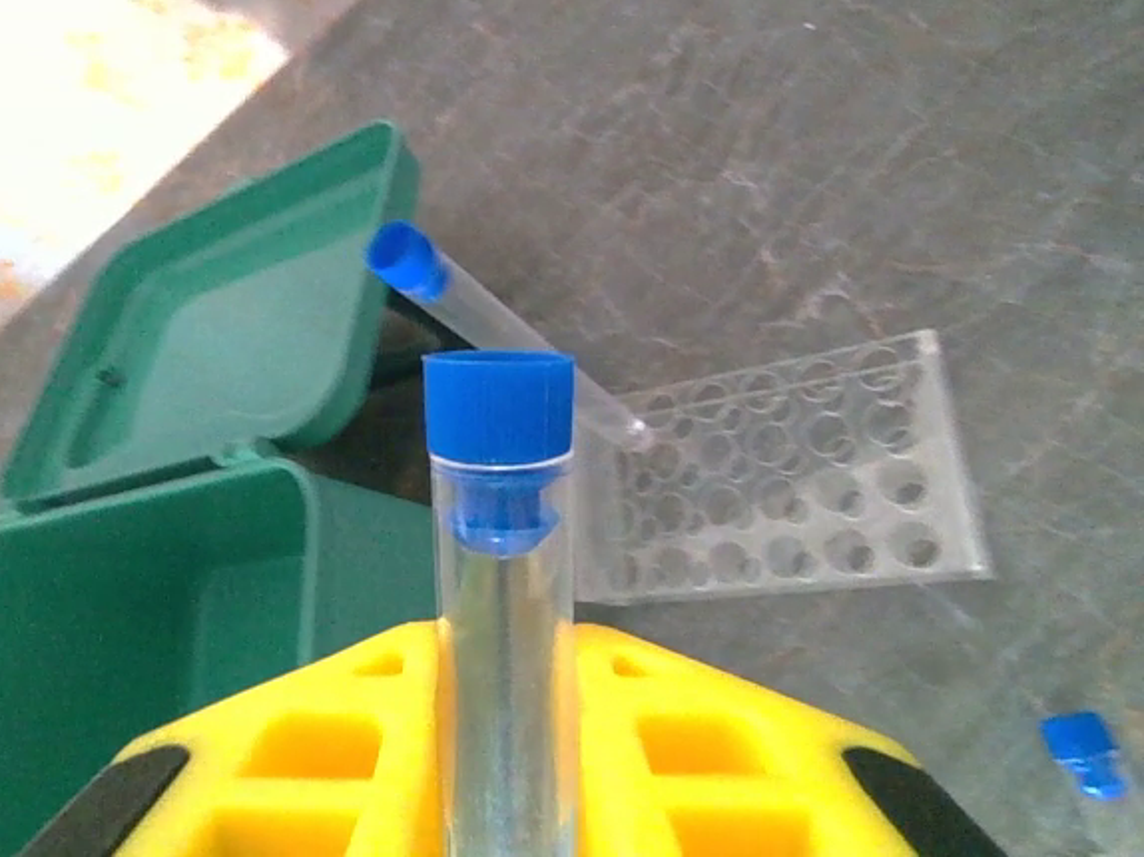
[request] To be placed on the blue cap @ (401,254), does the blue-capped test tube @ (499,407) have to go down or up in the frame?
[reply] up
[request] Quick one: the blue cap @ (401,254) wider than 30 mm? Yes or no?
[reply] no
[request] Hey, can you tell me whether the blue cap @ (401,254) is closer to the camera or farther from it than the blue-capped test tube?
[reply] farther
